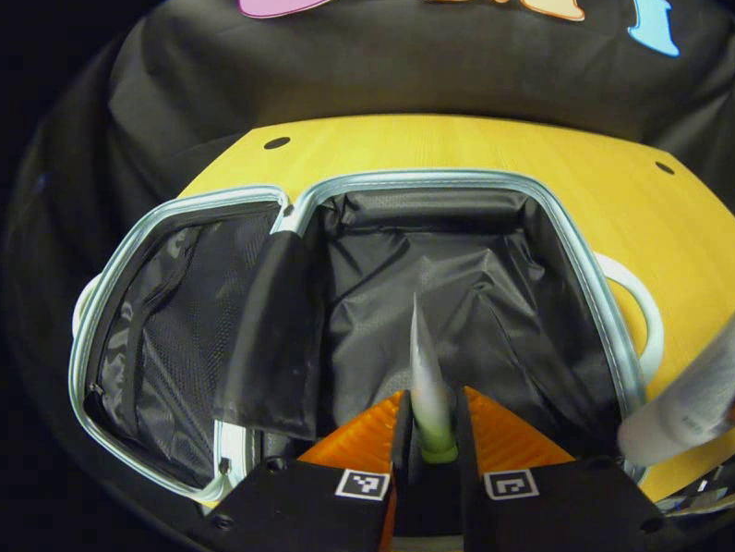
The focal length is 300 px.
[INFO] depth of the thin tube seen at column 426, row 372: 12.5 centimetres
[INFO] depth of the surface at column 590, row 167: 37.0 centimetres
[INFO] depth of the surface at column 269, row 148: 52.8 centimetres
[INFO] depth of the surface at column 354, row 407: 20.0 centimetres
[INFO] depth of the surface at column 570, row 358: 16.8 centimetres
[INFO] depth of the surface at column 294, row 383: 18.2 centimetres
